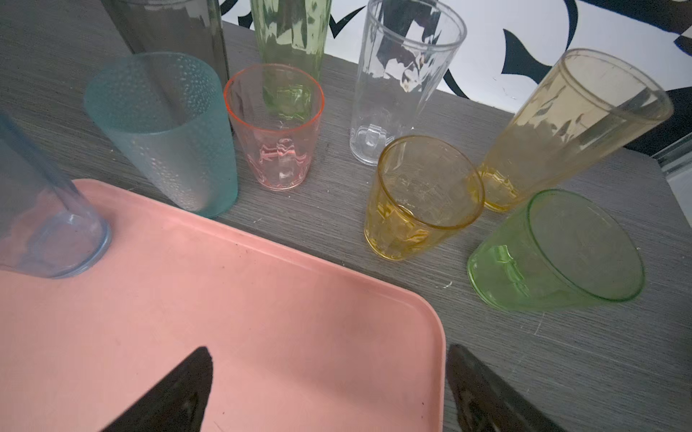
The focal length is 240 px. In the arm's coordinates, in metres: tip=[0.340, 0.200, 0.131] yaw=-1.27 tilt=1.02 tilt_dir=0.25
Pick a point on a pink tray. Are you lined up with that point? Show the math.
Pink tray: pixel (325, 344)
Where the gripper would land if it went straight down: (317, 366)
Error right in the image ≈ 0.006 m
Error up in the image ≈ 0.015 m
Image right, in the arm's axes = (cos(yaw), sin(yaw)) = (cos(-1.27), sin(-1.27)) = (0.296, -0.955)
Image up, in the arm's axes = (-sin(yaw), cos(yaw)) = (0.955, 0.296)
Move = error right · image right + error up · image up = 0.006 · (0.296, -0.955) + 0.015 · (0.955, 0.296) = (0.016, -0.001) m
New position = tip + move = (0.340, 0.200) + (0.016, -0.001) = (0.356, 0.199) m
Length of the move = √(0.016² + (-0.001)²) = 0.016 m
Lined up (within 0.02 m)? 0.016 < 0.02, so yes
